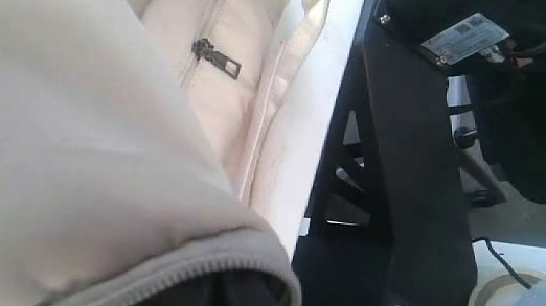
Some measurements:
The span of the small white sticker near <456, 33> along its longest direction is 65 millimetres.
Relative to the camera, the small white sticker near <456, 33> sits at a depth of 458 millimetres.
